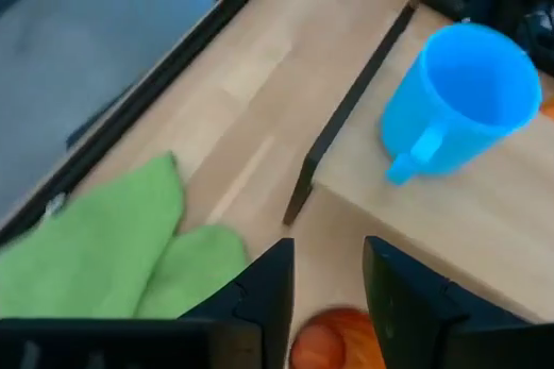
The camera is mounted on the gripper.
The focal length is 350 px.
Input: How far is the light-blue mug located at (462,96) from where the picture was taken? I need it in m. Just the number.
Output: 0.286
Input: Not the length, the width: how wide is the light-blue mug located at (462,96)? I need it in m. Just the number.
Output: 0.082
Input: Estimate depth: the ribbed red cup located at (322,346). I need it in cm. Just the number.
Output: 37.7
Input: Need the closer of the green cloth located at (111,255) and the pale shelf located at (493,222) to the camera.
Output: pale shelf
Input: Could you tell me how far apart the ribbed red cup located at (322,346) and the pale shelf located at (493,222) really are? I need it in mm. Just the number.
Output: 216
